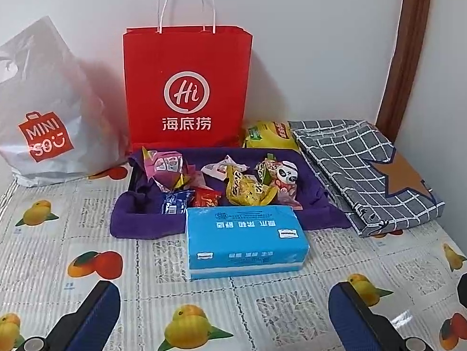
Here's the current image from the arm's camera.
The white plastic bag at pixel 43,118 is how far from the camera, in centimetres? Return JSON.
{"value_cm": 42.9}
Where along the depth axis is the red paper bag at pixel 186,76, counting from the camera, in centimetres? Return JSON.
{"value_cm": 49.2}
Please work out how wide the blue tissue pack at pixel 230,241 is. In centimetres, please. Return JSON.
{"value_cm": 9.2}
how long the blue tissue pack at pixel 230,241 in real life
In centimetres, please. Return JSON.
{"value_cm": 15.3}
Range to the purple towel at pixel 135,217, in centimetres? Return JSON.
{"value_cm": 41.3}
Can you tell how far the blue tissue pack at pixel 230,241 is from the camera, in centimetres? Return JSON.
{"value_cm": 36.0}
